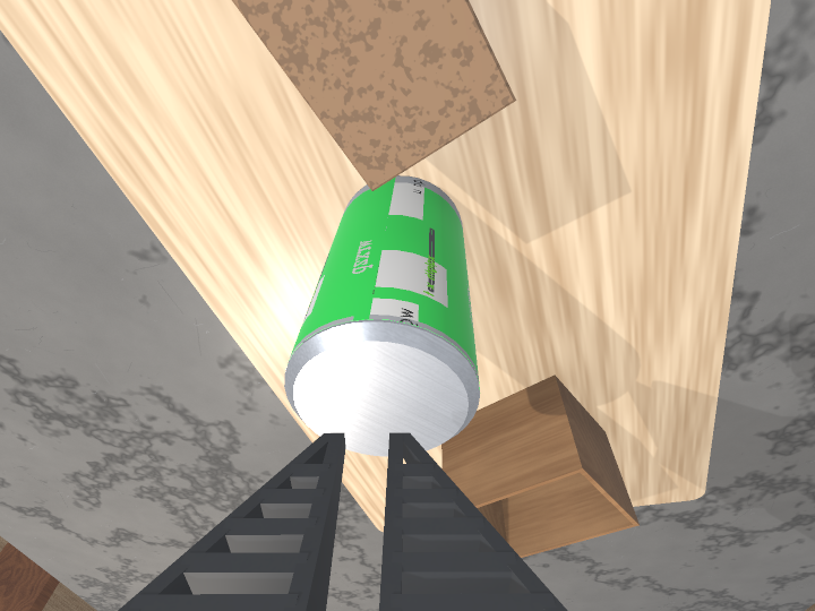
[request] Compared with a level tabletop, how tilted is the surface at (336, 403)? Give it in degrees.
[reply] about 0°
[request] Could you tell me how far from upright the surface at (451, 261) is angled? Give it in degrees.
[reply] about 0°
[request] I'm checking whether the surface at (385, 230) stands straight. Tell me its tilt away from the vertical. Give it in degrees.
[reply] about 0°
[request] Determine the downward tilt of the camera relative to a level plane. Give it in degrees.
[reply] about 52°
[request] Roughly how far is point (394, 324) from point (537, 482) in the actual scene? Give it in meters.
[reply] about 0.184 metres
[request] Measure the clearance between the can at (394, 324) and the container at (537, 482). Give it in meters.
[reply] about 0.118 metres
